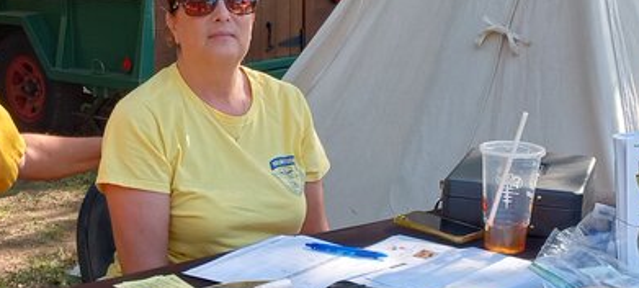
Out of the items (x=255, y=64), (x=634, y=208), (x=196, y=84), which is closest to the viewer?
(x=634, y=208)

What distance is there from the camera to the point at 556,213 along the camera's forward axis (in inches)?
96.7

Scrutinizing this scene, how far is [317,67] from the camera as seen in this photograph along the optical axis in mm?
5424

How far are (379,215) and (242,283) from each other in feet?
10.1

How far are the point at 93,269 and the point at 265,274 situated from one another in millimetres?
762

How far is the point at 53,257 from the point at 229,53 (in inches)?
114

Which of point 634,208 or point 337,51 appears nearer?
point 634,208

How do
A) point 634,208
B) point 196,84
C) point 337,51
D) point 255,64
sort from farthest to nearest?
point 255,64 → point 337,51 → point 196,84 → point 634,208

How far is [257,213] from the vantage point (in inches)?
102

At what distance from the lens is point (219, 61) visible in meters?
2.62

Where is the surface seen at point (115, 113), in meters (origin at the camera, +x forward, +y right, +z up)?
(2.55, -0.50, 0.08)

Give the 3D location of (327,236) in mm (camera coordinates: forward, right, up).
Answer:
(2485, 18, -215)

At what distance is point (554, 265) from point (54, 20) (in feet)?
19.3

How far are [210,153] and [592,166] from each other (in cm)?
93

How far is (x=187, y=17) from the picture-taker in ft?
8.62

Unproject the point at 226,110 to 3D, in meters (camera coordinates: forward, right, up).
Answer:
(2.68, -0.24, 0.09)

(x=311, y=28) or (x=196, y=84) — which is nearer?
(x=196, y=84)

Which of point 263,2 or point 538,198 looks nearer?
point 538,198

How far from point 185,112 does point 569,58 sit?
8.14ft

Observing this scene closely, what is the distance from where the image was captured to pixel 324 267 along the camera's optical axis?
2.19m

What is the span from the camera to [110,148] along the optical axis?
2523 mm

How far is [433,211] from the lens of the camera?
2.67 metres

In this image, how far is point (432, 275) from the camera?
7.13 feet
